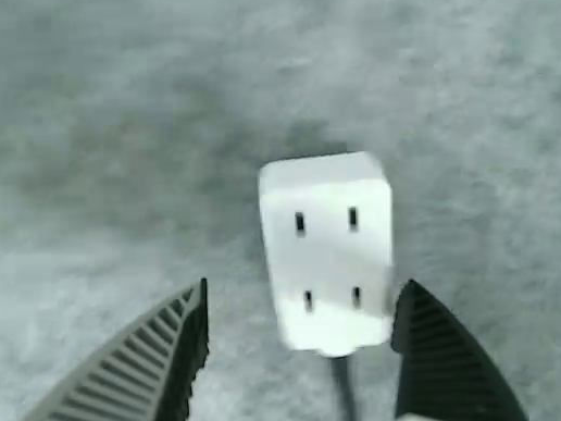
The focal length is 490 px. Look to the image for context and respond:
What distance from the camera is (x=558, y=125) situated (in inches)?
5.53

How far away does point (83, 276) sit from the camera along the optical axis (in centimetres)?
14.6

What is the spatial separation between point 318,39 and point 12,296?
0.377ft

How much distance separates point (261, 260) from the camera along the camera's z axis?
0.15m

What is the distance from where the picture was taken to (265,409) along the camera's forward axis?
0.17m

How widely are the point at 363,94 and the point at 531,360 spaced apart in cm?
11.2

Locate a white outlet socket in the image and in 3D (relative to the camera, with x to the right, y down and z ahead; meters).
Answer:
(325,239), at (0.012, 0.008, 0.130)

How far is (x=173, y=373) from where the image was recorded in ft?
0.31

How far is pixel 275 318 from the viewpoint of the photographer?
0.16 metres

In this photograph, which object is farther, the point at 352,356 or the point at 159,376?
the point at 352,356

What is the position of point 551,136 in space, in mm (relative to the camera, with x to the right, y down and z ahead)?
(75, -20, 142)

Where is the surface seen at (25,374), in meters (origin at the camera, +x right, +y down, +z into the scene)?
(-0.082, 0.053, 0.155)

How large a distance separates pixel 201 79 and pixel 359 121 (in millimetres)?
44

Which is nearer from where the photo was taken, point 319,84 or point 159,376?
point 159,376

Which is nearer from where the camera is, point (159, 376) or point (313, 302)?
point (159, 376)

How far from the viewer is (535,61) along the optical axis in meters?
0.13

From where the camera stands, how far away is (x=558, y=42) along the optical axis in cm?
13.0
